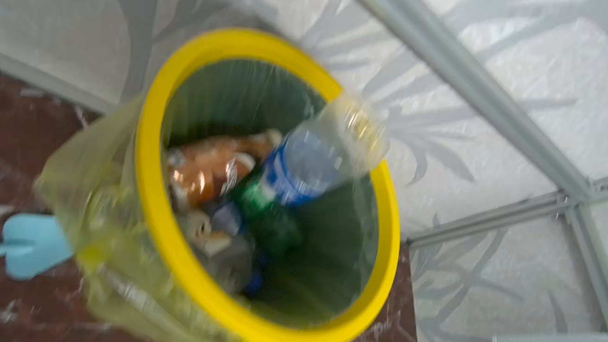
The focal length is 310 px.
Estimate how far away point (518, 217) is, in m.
0.705
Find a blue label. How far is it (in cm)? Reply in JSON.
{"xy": [279, 182], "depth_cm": 34.3}
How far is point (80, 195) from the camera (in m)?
0.221
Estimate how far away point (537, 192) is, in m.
0.673
